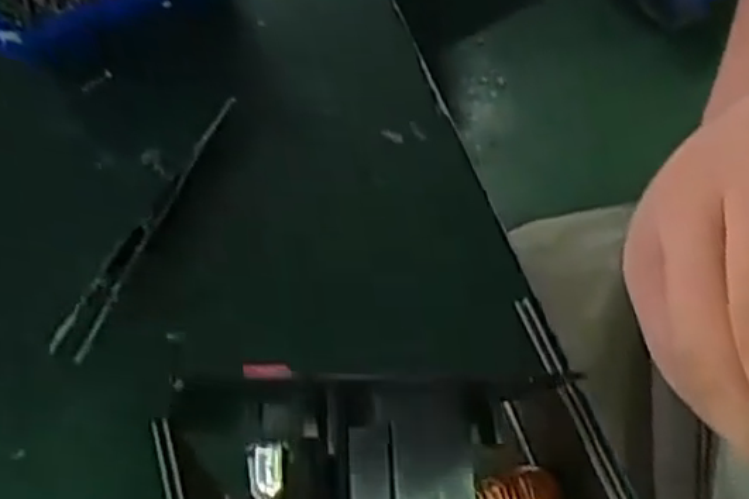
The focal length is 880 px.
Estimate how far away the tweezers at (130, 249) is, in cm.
31.8
